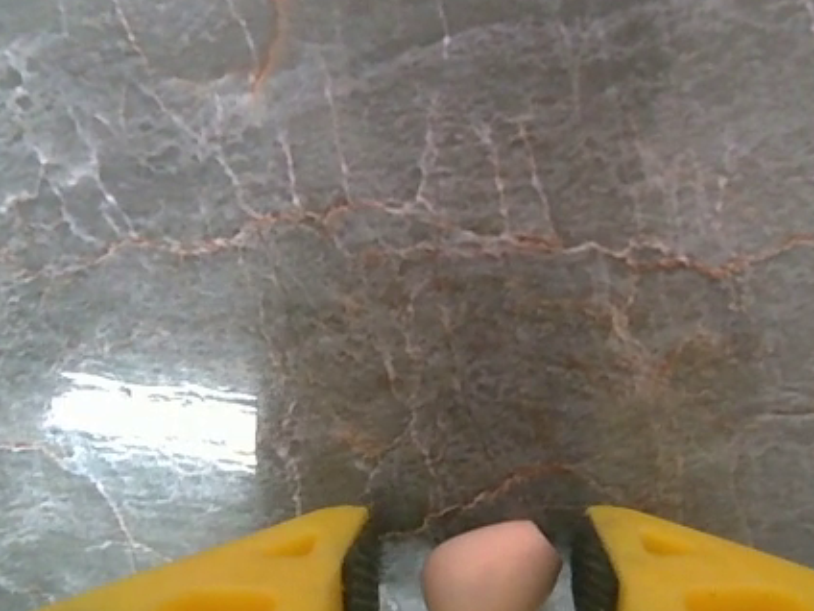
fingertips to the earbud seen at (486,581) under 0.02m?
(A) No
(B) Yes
(B)
